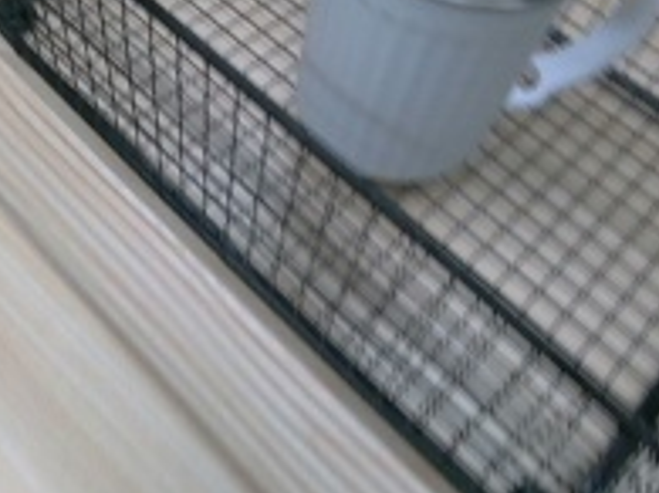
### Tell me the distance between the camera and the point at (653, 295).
30.2 cm

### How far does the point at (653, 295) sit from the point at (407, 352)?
10.4 cm

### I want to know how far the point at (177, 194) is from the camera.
28.8 cm

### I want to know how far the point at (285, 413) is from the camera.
25.8 cm

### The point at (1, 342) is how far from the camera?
25.4 cm

